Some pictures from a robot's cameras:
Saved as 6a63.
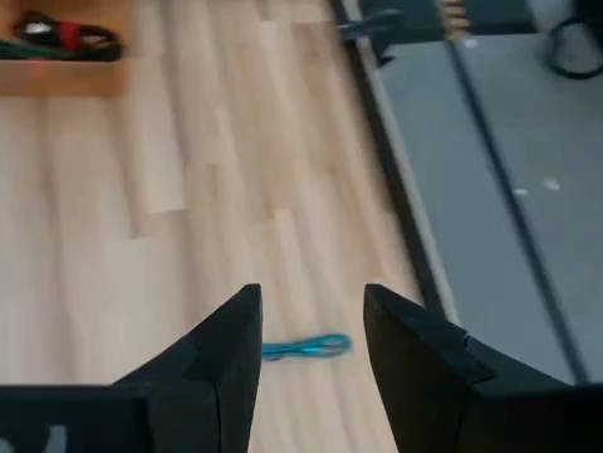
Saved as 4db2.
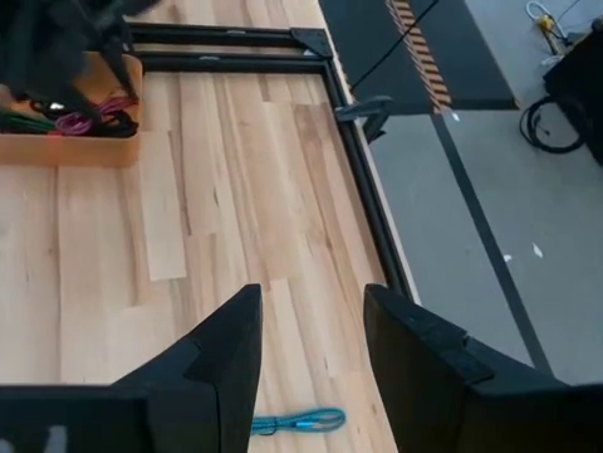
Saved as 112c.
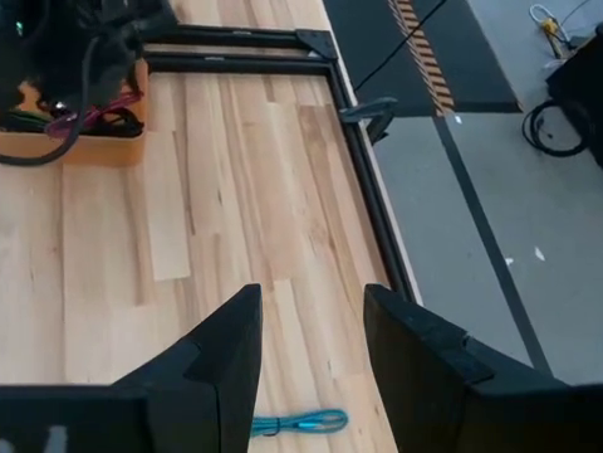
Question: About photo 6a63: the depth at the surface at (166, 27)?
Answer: 51.7 cm

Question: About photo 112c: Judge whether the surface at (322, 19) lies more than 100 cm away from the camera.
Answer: no

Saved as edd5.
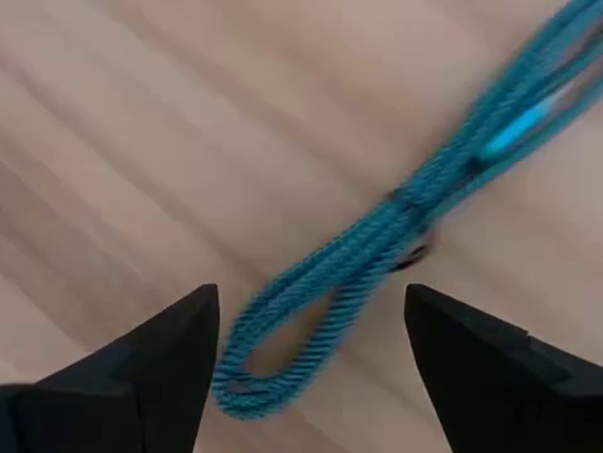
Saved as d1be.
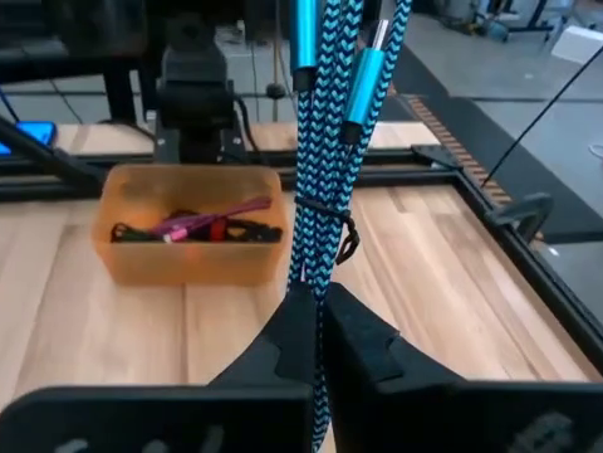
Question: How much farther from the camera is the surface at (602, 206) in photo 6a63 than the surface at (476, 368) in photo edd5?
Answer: 170.7 cm

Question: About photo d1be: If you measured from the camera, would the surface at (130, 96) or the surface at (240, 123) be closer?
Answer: the surface at (240, 123)

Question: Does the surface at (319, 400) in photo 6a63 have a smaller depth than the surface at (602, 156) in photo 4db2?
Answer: yes

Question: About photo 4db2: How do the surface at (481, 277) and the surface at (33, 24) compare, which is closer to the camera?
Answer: the surface at (33, 24)

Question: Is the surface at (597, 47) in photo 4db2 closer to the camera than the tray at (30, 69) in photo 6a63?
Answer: no

